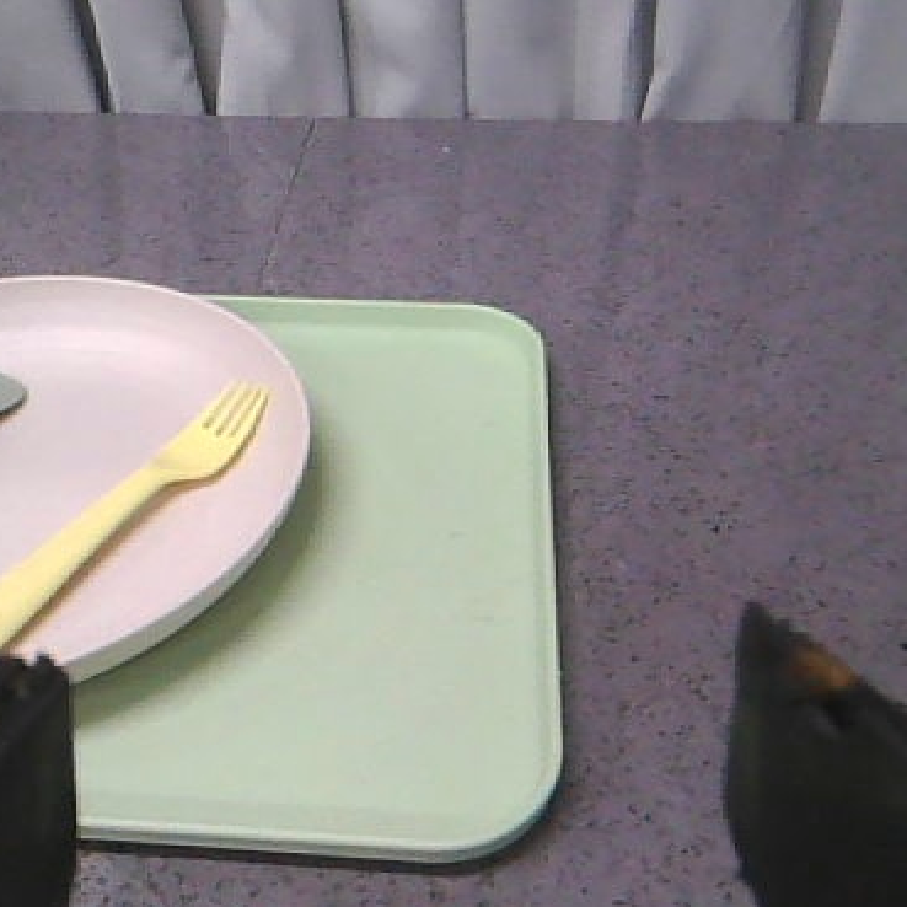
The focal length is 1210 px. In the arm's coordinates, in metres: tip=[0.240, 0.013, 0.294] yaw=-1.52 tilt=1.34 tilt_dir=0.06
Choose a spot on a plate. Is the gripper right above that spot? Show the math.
Plate: at (116, 357)
Going straight down, the gripper lands: below the picture
Gap right in the picture ≈ -0.117 m
Gap up in the picture ≈ 0.341 m
Picture right, in the arm's axes = (cos(yaw), sin(yaw)) = (cos(-1.52), sin(-1.52)) = (0.051, -0.999)
Picture up, in the arm's axes = (-sin(yaw), cos(yaw)) = (0.999, 0.051)
Move = gap right × picture right + gap up × picture up = -0.117 × (0.051, -0.999) + 0.341 × (0.999, 0.051) = (0.335, 0.134) m
Goal = tip + move = (0.240, 0.013) + (0.335, 0.134) = (0.575, 0.147) m
Length of the move = √(0.335² + 0.134²) = 0.361 m
Lined up (within 0.02 m)? 0.361 ≥ 0.02, so no
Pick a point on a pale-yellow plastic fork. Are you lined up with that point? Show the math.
Pale-yellow plastic fork: at (210, 443)
Going straight down, the gripper lands: below the picture
Gap right in the picture ≈ -0.072 m
Gap up in the picture ≈ 0.281 m
Picture right, in the arm's axes = (cos(yaw), sin(yaw)) = (cos(-1.52), sin(-1.52)) = (0.051, -0.999)
Picture up, in the arm's axes = (-sin(yaw), cos(yaw)) = (0.999, 0.051)
Move = gap right × picture right + gap up × picture up = -0.072 × (0.051, -0.999) + 0.281 × (0.999, 0.051) = (0.277, 0.086) m
Goal = tip + move = (0.240, 0.013) + (0.277, 0.086) = (0.517, 0.099) m
Length of the move = √(0.277² + 0.086²) = 0.290 m
Lined up (within 0.02 m)? 0.290 ≥ 0.02, so no
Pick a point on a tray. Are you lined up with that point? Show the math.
Tray: at (362, 706)
Going straight down, the gripper lands: below the picture
Gap right in the picture ≈ -0.017 m
Gap up in the picture ≈ 0.165 m
Picture right, in the arm's axes = (cos(yaw), sin(yaw)) = (cos(-1.52), sin(-1.52)) = (0.051, -0.999)
Picture up, in the arm's axes = (-sin(yaw), cos(yaw)) = (0.999, 0.051)
Move = gap right × picture right + gap up × picture up = -0.017 × (0.051, -0.999) + 0.165 × (0.999, 0.051) = (0.164, 0.025) m
Goal = tip + move = (0.240, 0.013) + (0.164, 0.025) = (0.404, 0.038) m
Length of the move = √(0.164² + 0.025²) = 0.166 m
Lined up (within 0.02 m)? 0.166 ≥ 0.02, so no
